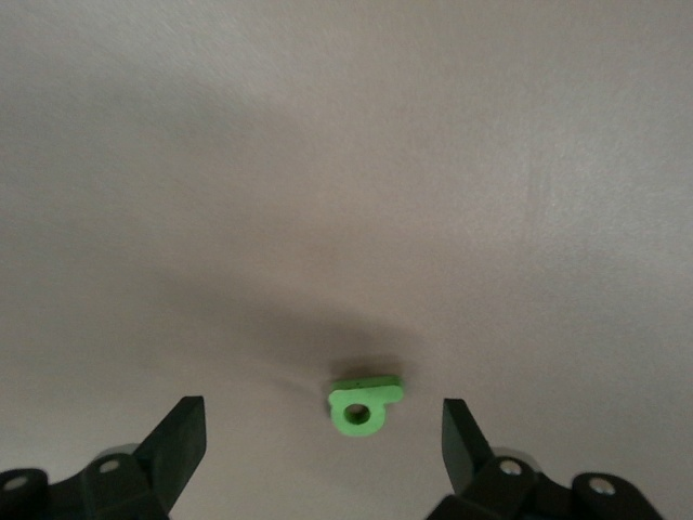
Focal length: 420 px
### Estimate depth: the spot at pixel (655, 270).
168 mm

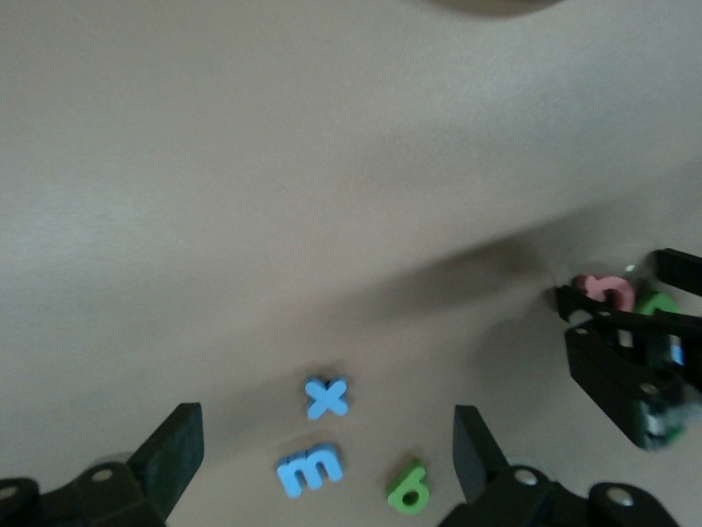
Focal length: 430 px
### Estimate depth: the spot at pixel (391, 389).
263 mm

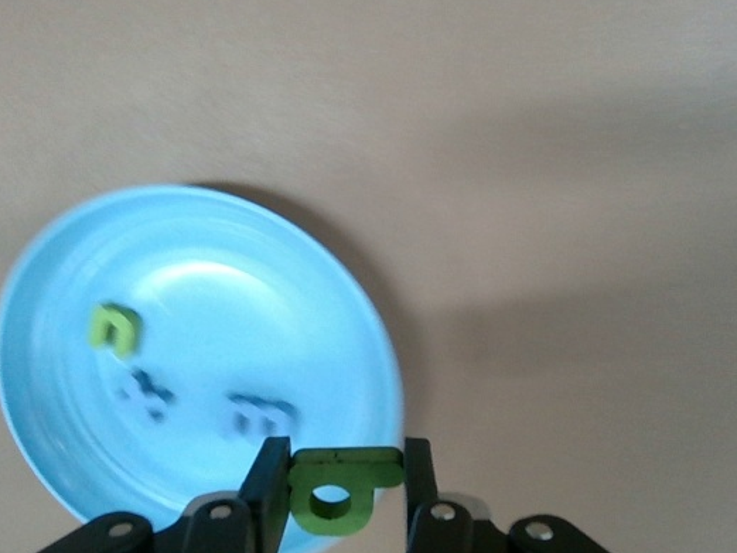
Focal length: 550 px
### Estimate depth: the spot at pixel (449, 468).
282 mm

